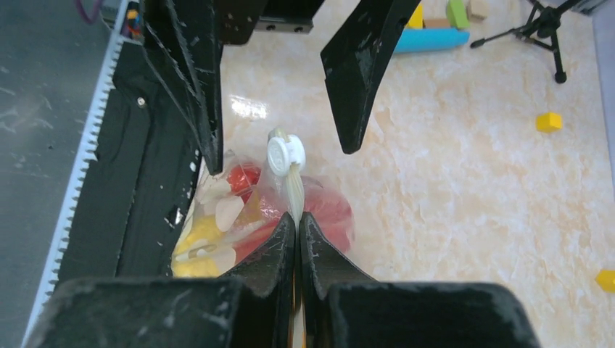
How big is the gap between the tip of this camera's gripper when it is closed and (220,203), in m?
0.087

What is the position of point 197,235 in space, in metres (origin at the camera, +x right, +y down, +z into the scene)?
(-0.076, 0.041, 0.215)

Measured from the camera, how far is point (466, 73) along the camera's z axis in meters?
0.527

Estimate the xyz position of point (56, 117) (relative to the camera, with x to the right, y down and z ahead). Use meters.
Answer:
(-0.286, -0.066, 0.352)

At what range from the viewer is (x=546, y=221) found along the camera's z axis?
19.97 inches

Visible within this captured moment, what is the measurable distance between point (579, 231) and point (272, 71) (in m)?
0.566

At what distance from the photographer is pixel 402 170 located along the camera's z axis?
17.99 inches

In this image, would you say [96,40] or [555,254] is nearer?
[96,40]

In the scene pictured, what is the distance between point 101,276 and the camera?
330 mm

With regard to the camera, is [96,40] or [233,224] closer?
[233,224]

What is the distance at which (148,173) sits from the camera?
0.367 m

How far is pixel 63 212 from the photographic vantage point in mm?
336

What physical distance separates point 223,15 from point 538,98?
0.610m

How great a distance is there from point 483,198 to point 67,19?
0.617 metres

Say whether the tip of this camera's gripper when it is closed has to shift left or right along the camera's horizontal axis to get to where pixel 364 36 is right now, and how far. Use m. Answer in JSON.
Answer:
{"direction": "right", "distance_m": 0.036}

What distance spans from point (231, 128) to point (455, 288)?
39.6cm

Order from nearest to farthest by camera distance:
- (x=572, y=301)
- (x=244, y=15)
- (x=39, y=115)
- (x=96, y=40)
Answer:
(x=244, y=15), (x=39, y=115), (x=96, y=40), (x=572, y=301)

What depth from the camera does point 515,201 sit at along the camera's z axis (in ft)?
1.637

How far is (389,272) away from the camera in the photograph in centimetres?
42.0

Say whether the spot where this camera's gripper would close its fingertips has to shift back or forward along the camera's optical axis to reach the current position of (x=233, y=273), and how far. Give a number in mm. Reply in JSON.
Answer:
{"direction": "back", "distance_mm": 69}

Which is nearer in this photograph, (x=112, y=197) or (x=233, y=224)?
(x=233, y=224)

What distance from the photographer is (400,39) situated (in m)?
0.464

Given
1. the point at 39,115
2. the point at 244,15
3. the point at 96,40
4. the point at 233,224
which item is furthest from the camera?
the point at 96,40

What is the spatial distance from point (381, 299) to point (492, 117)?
23.01 inches

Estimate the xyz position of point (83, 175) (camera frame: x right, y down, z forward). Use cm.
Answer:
(-25.2, -0.1, 34.7)

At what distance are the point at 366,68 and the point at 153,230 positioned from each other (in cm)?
30.2

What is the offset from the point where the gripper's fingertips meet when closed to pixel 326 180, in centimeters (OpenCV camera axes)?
(2.9, -1.5, 27.5)
